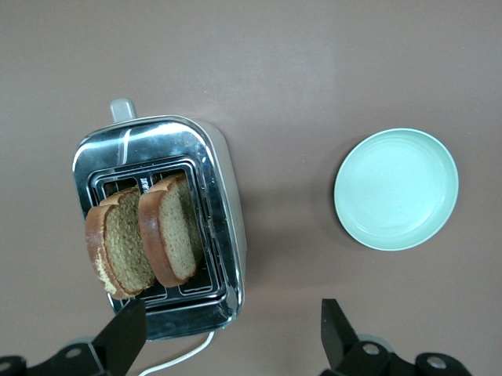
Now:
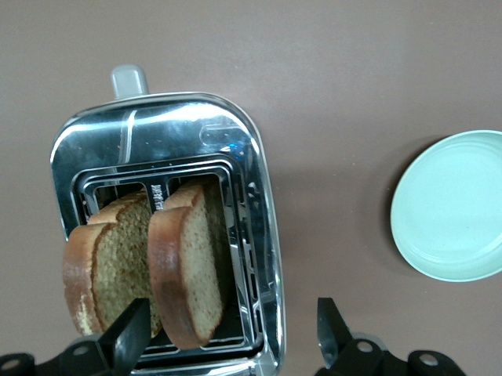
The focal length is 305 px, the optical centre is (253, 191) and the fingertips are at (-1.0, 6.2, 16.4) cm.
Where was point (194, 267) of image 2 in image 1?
[170, 229]
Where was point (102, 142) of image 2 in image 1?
[106, 151]
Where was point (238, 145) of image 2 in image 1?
[195, 148]
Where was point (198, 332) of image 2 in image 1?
[174, 272]
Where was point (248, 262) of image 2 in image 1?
[210, 230]
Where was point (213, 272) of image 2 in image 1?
[187, 239]
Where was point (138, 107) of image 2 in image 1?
[129, 127]
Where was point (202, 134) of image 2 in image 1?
[172, 142]
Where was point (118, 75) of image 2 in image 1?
[115, 106]
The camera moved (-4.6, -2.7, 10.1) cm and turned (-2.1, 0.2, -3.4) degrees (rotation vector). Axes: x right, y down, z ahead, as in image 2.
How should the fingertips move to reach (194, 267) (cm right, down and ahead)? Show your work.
Match in image 1: (170, 229)
Lens distortion: small
With the camera's turn undone = (170, 229) rotated by (2.1, -0.2, 3.4) degrees = (167, 213)
Disparity in y = 213 - 267 = -54 px
Pixels from centre = 213 - 191 = 22 px
Depth = (focal length × move down - pixels from centre × move ahead) / disparity = (305 × (-2.7) - 22 × 10.1) / (-54) = (-823.5 - 222.2) / (-54) = -1045.7 / (-54) = 19.4 cm
Right of the camera = (x - centre x) × depth / focal length = (194 - 253) × 19.4 / 305 = -3.8 cm
Down from the camera = (y - centre y) × depth / focal length = (267 - 191) × 19.4 / 305 = 4.8 cm
From the fingertips = (right, down, depth) - fingertips = (-3.8, 4.8, 19.4) - (-1.0, 6.2, 16.4) = (-2.8, -1.4, 3.0) cm
Is that point where the fingertips would close? no
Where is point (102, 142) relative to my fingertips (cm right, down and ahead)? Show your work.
Match in image 1: (106, 151)
Lens distortion: small
With the camera's turn undone = (106, 151) rotated by (2.1, -0.2, 3.4) degrees = (107, 131)
Disparity in y = 131 - 142 = -11 px
Pixels from centre = 131 - 191 = -60 px
Depth = (focal length × move down - pixels from centre × move ahead) / disparity = (305 × (-2.7) - (-60) × 10.1) / (-11) = (-823.5 - (-606)) / (-11) = -217.5 / (-11) = 19.8 cm
Right of the camera = (x - centre x) × depth / focal length = (102 - 253) × 19.8 / 305 = -9.8 cm
Down from the camera = (y - centre y) × depth / focal length = (142 - 191) × 19.8 / 305 = -3.2 cm
From the fingertips = (right, down, depth) - fingertips = (-9.8, -3.2, 19.8) - (-1.0, 6.2, 16.4) = (-8.8, -9.4, 3.4) cm
Is that point where the fingertips would close? no
